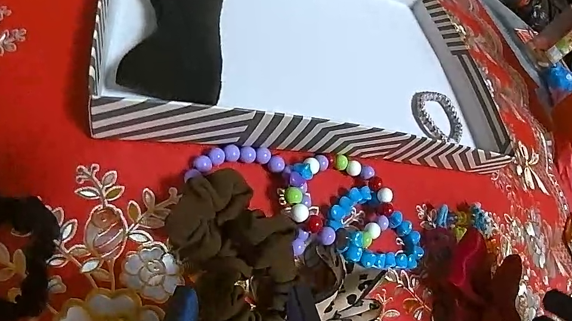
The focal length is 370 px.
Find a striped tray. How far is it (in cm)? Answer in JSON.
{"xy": [116, 115], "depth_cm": 16.0}
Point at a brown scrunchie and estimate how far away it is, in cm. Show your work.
Location: (225, 242)
Opposite edges: (190, 268), (294, 229)
Apparent size = sqrt((294 - 190)^2 + (268 - 229)^2) = 111 px
Physical size: about 5.1 cm
Distance from the camera = focal length * physical size / apparent size = 370 * 5.1 / 111 = 17.0 cm
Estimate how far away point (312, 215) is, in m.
0.185
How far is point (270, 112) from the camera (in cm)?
17.3
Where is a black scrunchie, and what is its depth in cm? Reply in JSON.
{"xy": [26, 214], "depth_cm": 14.8}
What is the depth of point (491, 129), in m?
0.281
